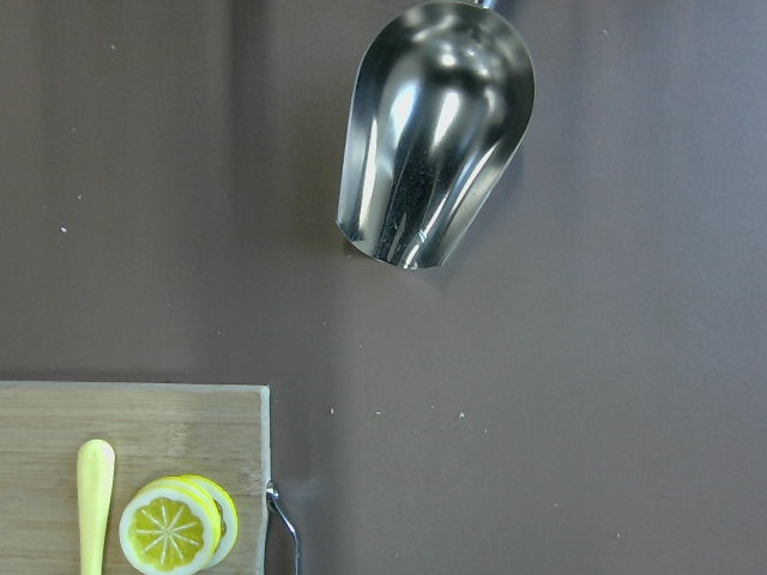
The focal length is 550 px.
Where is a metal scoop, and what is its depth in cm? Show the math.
Pixel: (444, 96)
Opposite edges: (349, 119), (517, 146)
Size in the image = sqrt((517 - 349)**2 + (146 - 119)**2) = 170 px
Actual size ~ 9.4 cm
Distance = focal length * actual size / size in the image = 550 * 9.4 / 170 = 30.4 cm
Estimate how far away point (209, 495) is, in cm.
33.3
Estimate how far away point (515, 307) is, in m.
0.342
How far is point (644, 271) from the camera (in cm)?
33.7
